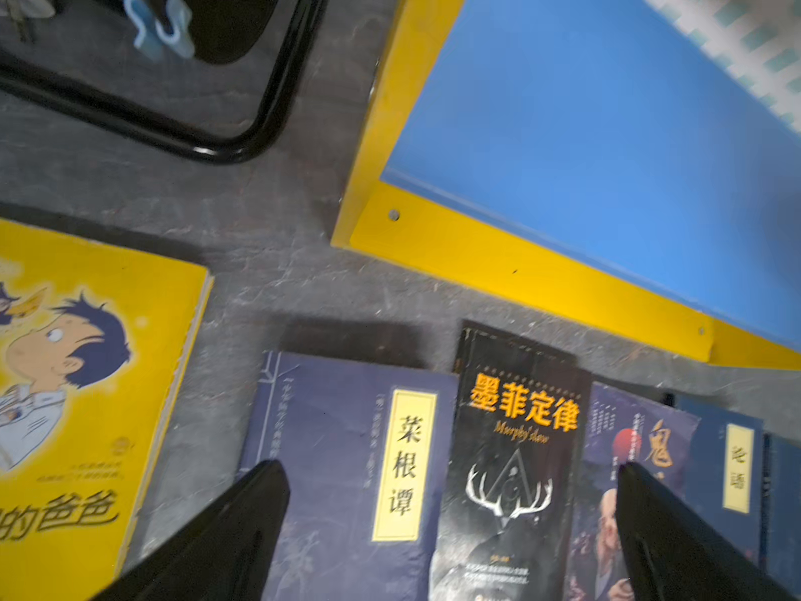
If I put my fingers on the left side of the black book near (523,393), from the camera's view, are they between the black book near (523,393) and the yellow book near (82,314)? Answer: yes
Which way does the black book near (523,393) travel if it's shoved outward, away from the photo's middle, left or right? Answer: right
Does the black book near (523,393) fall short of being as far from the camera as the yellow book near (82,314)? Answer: no
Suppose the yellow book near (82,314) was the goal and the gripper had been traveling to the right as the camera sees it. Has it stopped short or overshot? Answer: overshot
